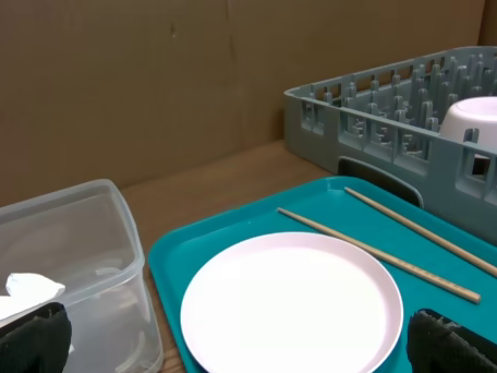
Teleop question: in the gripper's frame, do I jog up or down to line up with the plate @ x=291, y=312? Move down.
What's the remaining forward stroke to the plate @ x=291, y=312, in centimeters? 16.6 cm forward.
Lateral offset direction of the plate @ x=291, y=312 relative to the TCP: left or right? Going by the photo, right.
